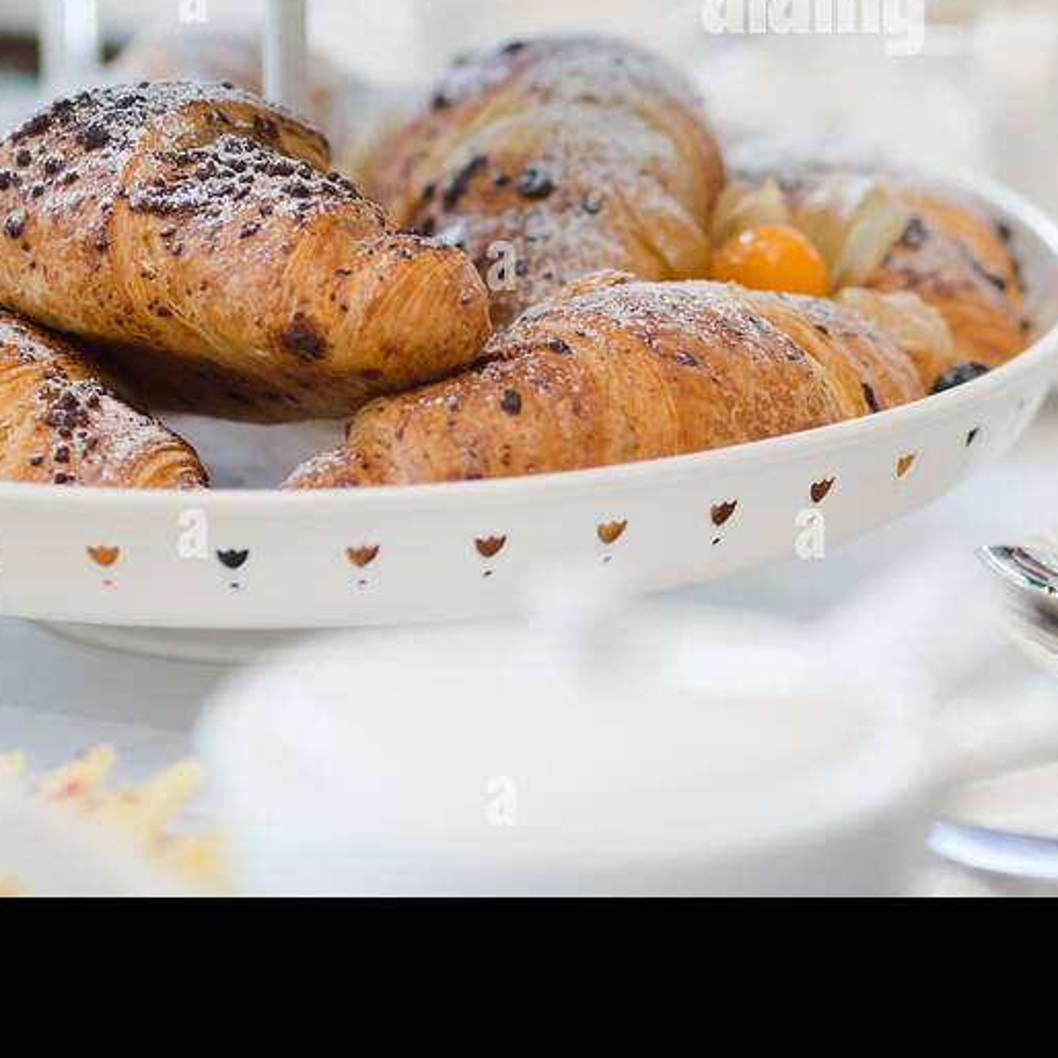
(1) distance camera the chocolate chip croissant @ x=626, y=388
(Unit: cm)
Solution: 75.9 cm
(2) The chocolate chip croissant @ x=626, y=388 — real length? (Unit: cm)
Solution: 10.7 cm
